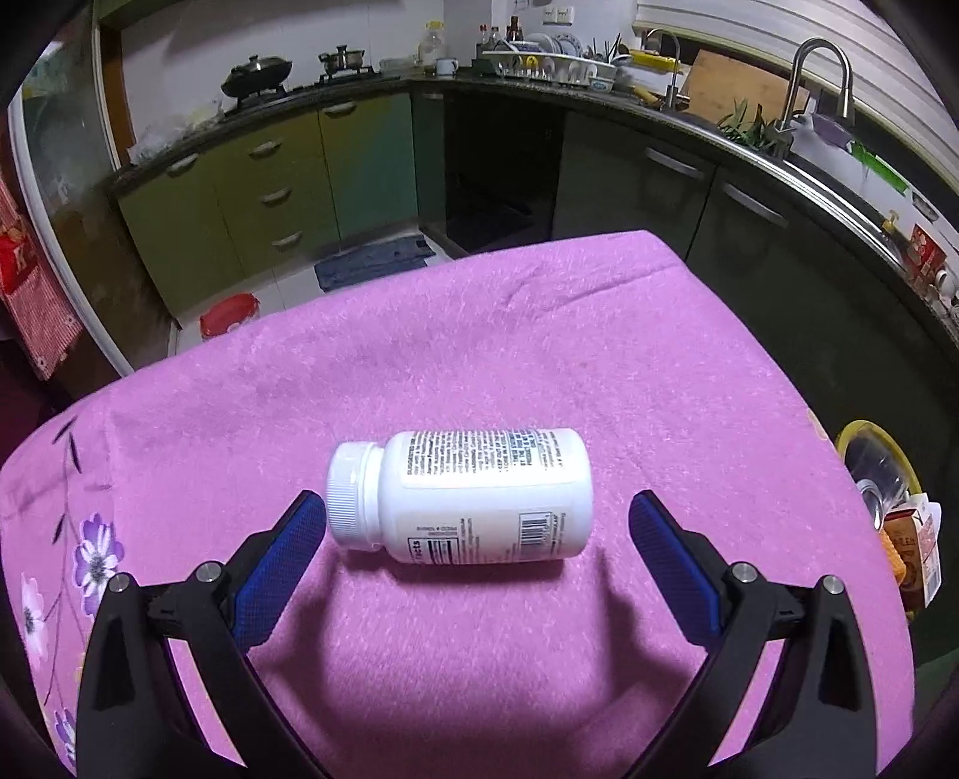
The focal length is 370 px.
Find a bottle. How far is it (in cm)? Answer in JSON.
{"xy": [472, 498], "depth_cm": 10.4}
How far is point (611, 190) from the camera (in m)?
0.717
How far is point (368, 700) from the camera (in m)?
0.093
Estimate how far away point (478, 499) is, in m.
0.104
